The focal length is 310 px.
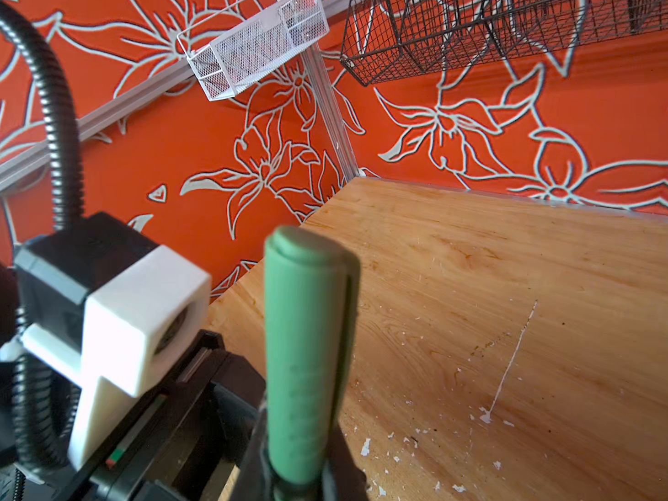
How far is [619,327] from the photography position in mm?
397

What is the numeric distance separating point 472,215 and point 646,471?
15.56 inches

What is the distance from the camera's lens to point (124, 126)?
0.55m

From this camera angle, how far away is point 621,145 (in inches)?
19.30

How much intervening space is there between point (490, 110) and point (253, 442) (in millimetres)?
649

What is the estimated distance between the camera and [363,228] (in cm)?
71.8

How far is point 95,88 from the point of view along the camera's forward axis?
0.51 metres

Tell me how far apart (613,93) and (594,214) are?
16.2 cm

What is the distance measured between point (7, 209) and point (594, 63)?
3.050 ft

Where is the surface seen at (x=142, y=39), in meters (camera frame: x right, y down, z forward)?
(-0.368, -0.379, 0.542)

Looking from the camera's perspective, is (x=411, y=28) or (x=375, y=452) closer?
(x=375, y=452)

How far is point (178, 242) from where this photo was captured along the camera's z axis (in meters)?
0.68

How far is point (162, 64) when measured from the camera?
1.874ft

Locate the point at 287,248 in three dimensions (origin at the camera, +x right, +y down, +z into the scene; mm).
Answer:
(-8, 0, 49)

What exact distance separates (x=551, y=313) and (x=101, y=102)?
0.79 m

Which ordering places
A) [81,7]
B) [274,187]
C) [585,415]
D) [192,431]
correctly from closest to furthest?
[192,431] < [585,415] < [81,7] < [274,187]

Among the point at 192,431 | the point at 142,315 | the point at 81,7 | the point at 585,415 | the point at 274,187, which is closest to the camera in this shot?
the point at 142,315

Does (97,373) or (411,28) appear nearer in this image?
(97,373)

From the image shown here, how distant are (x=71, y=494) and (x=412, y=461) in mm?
342

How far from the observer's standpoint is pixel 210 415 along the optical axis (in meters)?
0.15

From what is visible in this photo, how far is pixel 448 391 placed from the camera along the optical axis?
40.2 centimetres

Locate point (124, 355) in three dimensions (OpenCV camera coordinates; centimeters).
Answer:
(-5.5, 2.6, 7.5)

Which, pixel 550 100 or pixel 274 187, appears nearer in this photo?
pixel 550 100
